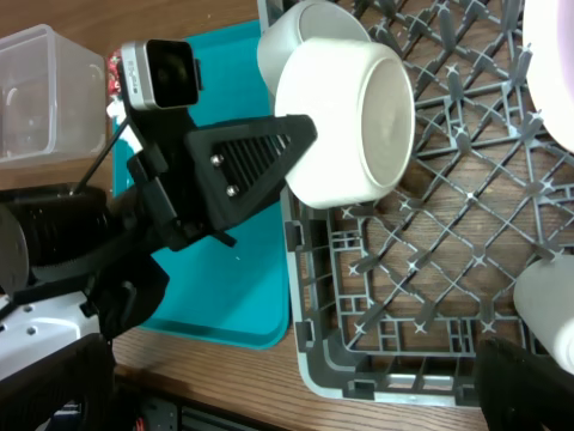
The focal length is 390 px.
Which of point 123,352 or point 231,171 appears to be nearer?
point 231,171

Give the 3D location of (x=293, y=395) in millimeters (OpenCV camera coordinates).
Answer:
(8, 221, 475)

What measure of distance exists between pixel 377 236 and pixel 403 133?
0.602 ft

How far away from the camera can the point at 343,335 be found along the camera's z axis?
430mm

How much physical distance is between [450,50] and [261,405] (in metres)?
0.466

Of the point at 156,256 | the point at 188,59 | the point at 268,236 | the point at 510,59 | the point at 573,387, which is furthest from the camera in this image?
the point at 156,256

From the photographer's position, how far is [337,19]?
352 mm

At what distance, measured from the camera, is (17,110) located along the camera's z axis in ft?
2.442

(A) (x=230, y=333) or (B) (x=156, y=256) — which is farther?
(B) (x=156, y=256)

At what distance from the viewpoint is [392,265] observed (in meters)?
0.415

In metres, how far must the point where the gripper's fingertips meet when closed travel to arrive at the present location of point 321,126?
0.152

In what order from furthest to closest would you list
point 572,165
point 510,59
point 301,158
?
point 510,59
point 572,165
point 301,158

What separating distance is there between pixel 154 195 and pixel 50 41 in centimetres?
45.8

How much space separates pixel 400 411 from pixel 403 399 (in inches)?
4.49

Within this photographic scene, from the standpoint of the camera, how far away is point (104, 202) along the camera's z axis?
28.2 centimetres

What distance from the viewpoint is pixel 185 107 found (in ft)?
0.858

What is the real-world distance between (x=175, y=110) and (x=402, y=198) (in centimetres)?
25.4

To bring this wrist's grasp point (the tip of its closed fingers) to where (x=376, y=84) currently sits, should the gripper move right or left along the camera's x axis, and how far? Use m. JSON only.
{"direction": "right", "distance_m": 0.049}

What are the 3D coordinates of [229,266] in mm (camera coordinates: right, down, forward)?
(-77, 68, 520)

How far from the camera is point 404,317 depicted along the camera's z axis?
405 millimetres

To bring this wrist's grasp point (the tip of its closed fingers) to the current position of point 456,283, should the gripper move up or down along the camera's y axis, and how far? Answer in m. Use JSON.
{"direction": "down", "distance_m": 0.033}

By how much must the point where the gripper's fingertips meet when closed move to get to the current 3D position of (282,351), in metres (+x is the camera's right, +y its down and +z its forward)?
(-0.006, 0.134, 0.388)

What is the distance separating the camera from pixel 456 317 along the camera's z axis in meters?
0.380

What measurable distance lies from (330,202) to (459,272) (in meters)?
0.207

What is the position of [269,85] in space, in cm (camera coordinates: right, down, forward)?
(-1.6, -12.2, 36.5)

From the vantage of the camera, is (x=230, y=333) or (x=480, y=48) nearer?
(x=480, y=48)

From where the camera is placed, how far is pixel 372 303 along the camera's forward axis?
0.417 meters
